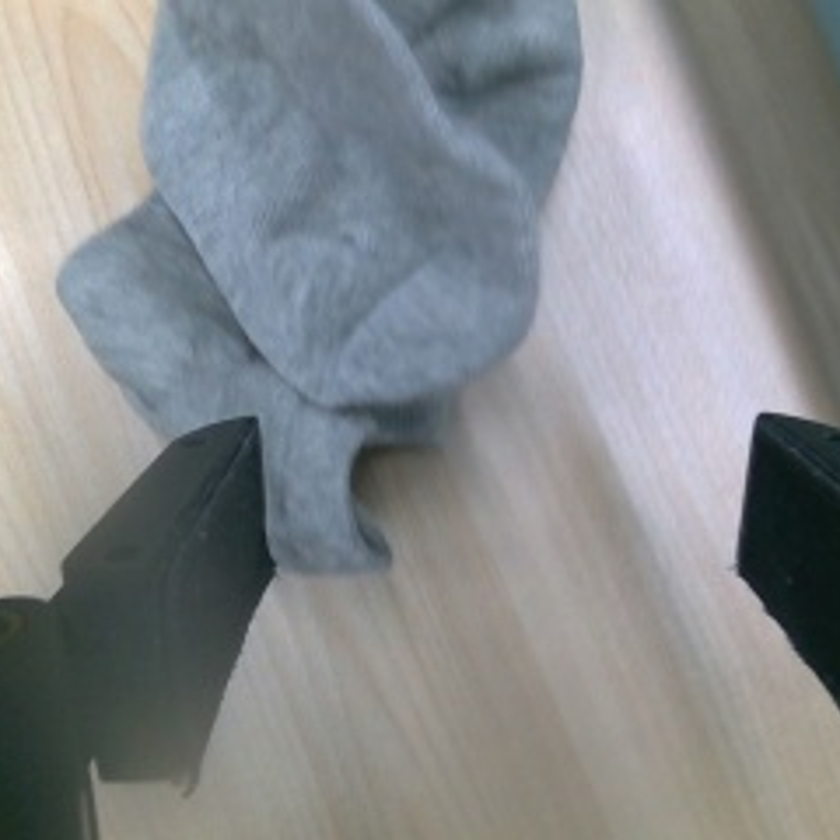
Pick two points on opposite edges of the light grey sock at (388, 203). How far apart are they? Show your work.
Actual size ≈ 7.3 cm
Edges: (169, 203), (537, 203)
Apparent size = 537 - 169 = 368 px
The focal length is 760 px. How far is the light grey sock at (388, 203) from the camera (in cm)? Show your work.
Depth = focal length · actual size / apparent size = 760 · 7.3 / 368 = 15.1 cm
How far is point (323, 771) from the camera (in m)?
0.17
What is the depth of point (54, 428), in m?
0.17
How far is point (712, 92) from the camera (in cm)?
15.8
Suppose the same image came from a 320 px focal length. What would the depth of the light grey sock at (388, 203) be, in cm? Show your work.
Depth = focal length · actual size / apparent size = 320 · 7.3 / 368 = 6.3 cm
